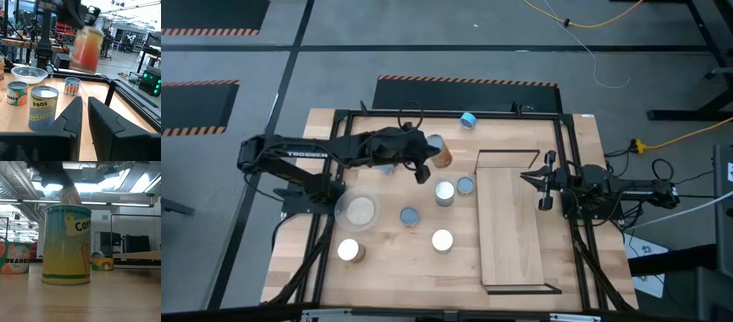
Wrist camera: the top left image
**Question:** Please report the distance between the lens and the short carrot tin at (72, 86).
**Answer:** approx. 56.8 centimeters

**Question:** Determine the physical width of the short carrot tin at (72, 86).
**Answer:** approx. 5.7 centimeters

